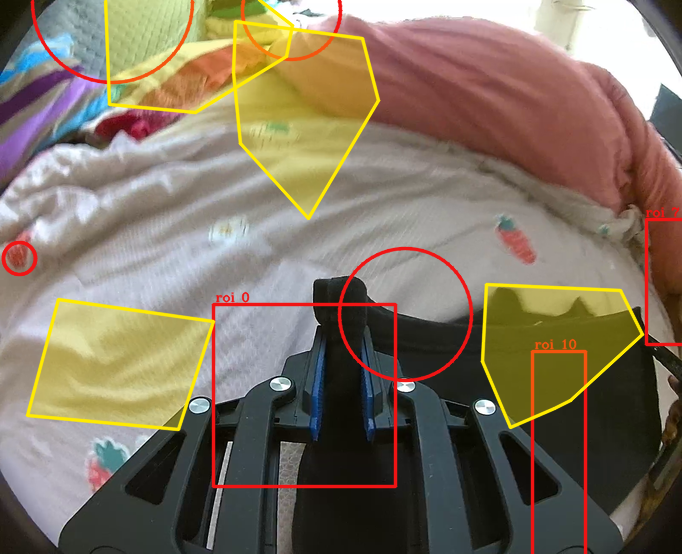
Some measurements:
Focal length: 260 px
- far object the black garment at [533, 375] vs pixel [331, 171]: Pixel [331, 171].
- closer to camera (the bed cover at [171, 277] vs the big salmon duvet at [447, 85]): The bed cover.
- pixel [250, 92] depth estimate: 42.6 cm.
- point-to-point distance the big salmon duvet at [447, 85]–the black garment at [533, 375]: 34.2 cm.
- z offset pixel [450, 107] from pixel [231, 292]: 11.0 cm.
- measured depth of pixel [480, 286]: 20.6 cm.
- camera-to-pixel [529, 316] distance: 18.5 cm.
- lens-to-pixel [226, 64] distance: 45.8 cm.
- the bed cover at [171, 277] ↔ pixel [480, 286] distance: 24.9 cm.
